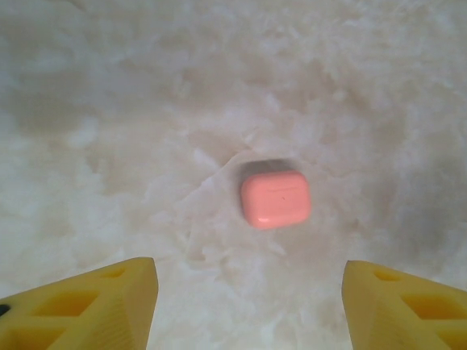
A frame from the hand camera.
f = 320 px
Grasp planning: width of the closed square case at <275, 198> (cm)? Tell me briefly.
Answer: About 5.9 cm.
